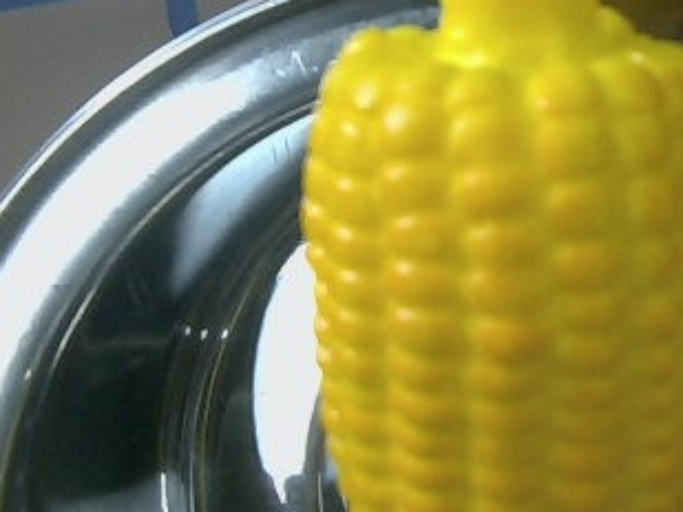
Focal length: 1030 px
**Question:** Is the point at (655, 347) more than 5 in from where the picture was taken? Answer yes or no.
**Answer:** no

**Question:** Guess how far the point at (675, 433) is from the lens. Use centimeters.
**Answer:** 11.4 cm

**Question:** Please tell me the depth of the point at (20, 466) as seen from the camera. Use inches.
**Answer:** 8.2 in

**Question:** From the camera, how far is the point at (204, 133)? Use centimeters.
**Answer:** 18.6 cm

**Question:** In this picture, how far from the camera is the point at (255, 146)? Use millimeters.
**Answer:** 195 mm

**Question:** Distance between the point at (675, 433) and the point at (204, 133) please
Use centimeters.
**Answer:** 10.3 cm

